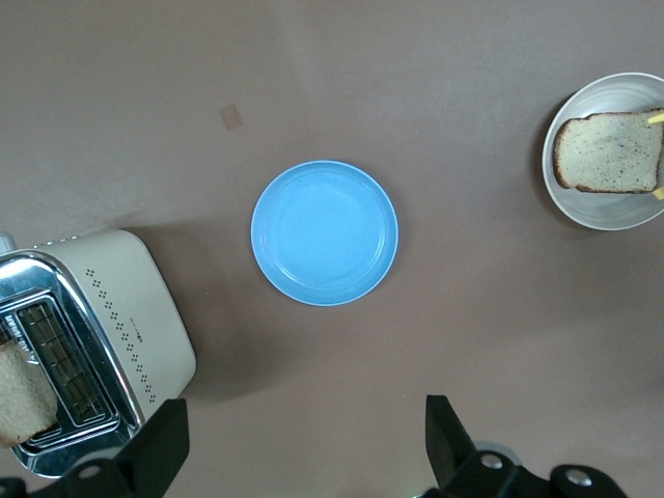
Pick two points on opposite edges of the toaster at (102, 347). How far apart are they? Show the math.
True span ≈ 18.9 cm
Opposite edges: (24, 356), (187, 339)
Span in pixels = √((187 − 24)² + (356 − 339)²) = 164 px
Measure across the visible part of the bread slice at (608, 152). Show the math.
True span ≈ 10.1 cm
Opposite edges: (608, 113), (608, 192)
Span in pixels = 192 − 113 = 79 px
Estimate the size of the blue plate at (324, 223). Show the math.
True span ≈ 19.9 cm
Opposite edges: (251, 233), (397, 233)
Span in pixels = 397 − 251 = 146 px
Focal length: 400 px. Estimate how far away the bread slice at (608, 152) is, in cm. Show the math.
Distance from the camera = focal length × true span / span in pixels = 400 × 10.1 / 79 = 51.1 cm
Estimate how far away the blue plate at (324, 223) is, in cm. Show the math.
Distance from the camera = focal length × true span / span in pixels = 400 × 19.9 / 146 = 54.5 cm
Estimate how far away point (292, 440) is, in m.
0.630
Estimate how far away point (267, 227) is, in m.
0.551
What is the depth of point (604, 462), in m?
0.627
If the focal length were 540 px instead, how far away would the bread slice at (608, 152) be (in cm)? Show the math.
Distance from the camera = focal length × true span / span in pixels = 540 × 10.1 / 79 = 69.0 cm
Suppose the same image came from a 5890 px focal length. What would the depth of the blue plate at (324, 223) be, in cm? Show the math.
Distance from the camera = focal length × true span / span in pixels = 5890 × 19.9 / 146 = 802.8 cm
